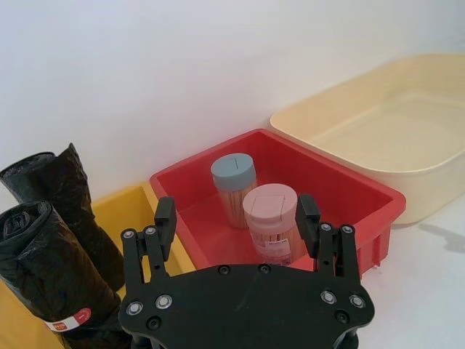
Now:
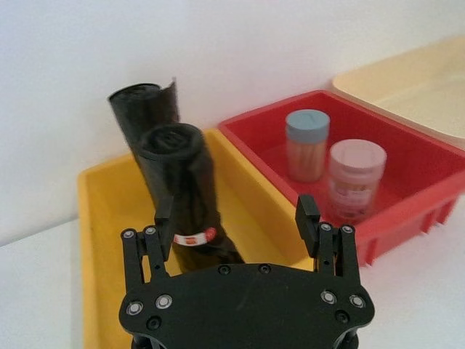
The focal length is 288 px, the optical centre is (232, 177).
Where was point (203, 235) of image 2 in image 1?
[73, 318]
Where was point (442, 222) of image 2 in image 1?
[376, 263]
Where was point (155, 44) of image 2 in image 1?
[70, 108]
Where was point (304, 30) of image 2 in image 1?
[229, 75]
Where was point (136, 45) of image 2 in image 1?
[50, 111]
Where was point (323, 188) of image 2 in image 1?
hidden
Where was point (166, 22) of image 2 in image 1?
[77, 86]
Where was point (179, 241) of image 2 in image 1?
[49, 326]
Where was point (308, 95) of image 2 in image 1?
[246, 136]
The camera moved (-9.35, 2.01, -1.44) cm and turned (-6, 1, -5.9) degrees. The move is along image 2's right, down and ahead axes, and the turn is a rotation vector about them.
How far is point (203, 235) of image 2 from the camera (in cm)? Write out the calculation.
Match in image 1: (73, 318)
Lens distortion: small
Corrected for the turn = (73, 318) rotated by (6, -1, 5.9) degrees = (61, 267)
Parallax in x = 61 - 203 = -142 px
Pixels from centre = 61 - 232 = -171 px
Depth = (focal length * move right - pixels from centre * move ahead) / parallax = (288 * (-9.35) - (-171) * (-1.44)) / (-142) = (-2692.8 - 246.24) / (-142) = -2939.04 / (-142) = 20.7 cm
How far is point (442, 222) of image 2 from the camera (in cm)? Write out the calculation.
Match in image 1: (376, 263)
Lens distortion: small
Corrected for the turn = (376, 263) rotated by (6, -1, 5.9) degrees = (358, 244)
Parallax in x = 358 - 442 = -84 px
Pixels from centre = 358 - 232 = 126 px
Depth = (focal length * move right - pixels from centre * move ahead) / parallax = (288 * (-9.35) - 126 * (-1.44)) / (-84) = (-2692.8 - (-181.44)) / (-84) = -2511.36 / (-84) = 29.9 cm
